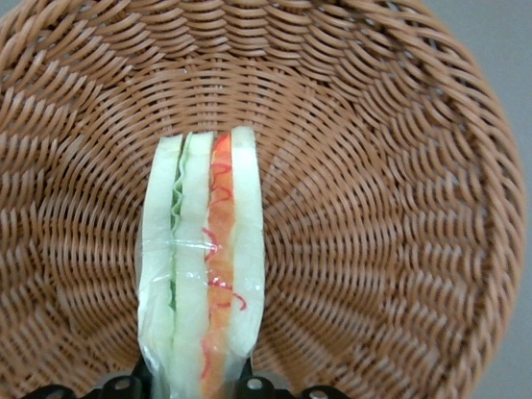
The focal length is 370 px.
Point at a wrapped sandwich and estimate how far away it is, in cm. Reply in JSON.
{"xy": [201, 318], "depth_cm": 13.1}
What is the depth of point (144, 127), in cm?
21.0
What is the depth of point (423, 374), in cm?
20.1
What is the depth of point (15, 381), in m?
0.210
